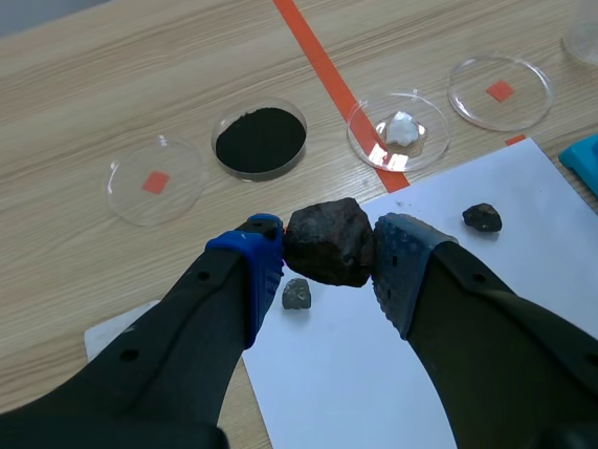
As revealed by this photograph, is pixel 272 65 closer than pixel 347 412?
No

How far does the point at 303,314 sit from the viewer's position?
30.5cm

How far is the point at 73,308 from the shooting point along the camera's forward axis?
320mm

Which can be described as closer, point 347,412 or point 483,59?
point 347,412

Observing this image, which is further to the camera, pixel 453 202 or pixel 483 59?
pixel 483 59

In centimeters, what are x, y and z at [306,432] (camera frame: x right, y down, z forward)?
(0.5, 13.8, 26.7)

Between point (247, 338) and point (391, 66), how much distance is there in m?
0.36

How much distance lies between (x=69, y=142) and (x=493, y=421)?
432 millimetres

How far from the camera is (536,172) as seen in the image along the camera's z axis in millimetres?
348

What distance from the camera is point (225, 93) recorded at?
0.42 meters

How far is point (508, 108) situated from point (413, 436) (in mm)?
296

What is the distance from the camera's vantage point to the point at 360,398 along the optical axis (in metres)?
0.28

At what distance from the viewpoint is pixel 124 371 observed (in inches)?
2.85

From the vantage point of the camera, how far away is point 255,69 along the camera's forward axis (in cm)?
43.0

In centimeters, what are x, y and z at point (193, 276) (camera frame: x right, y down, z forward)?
(-2.7, 1.3, 10.4)

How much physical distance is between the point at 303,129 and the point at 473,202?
0.16 metres

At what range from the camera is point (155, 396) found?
0.233 feet

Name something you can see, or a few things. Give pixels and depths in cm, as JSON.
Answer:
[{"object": "dark stone", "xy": [482, 218], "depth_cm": 31.3}, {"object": "mineral", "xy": [331, 242], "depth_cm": 13.8}, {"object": "small grey stone", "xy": [296, 294], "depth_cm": 29.2}]
